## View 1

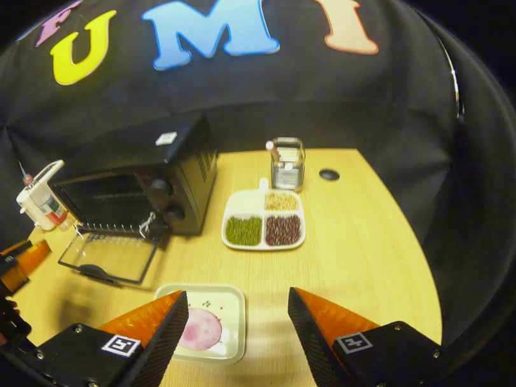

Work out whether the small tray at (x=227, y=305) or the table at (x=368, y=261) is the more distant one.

The table

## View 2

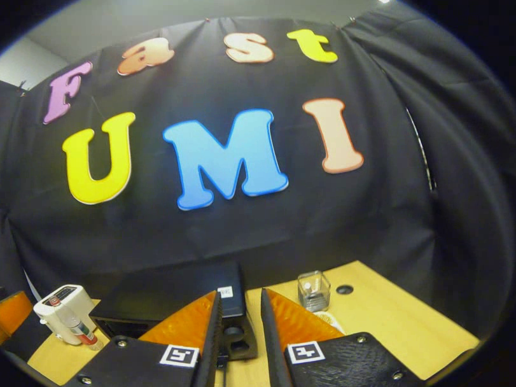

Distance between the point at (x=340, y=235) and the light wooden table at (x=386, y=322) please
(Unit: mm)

Roughly 383 mm

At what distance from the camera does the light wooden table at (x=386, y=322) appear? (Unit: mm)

Roughly 318 mm

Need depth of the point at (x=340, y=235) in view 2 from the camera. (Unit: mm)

Roughly 658 mm

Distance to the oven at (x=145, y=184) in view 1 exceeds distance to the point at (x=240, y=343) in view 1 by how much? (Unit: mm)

Roughly 70 mm

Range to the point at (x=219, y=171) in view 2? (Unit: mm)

Roughly 594 mm

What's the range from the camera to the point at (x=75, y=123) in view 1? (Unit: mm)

Roughly 455 mm

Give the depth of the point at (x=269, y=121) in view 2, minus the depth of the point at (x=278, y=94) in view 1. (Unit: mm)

136 mm

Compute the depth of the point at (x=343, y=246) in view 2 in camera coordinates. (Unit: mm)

Roughly 661 mm

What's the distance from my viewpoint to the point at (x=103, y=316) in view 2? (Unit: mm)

Roughly 236 mm

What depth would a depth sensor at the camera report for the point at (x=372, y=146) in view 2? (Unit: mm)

Roughly 680 mm

